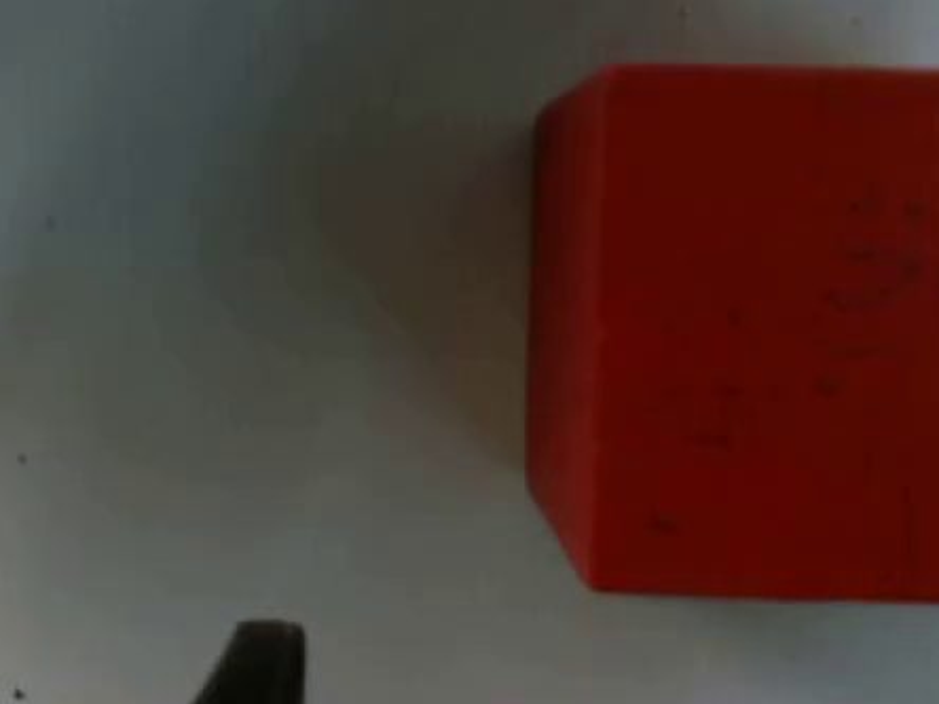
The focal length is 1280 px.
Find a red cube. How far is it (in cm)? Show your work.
Position in the image: (789, 322)
Edges: (779, 68), (779, 599)
Size in the image = 599 - 68 = 531 px
Actual size: about 4.7 cm
Depth = focal length * actual size / size in the image = 1280 * 4.7 / 531 = 11.3 cm
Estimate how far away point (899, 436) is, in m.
0.115
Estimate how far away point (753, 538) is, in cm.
11.6
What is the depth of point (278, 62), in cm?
16.2
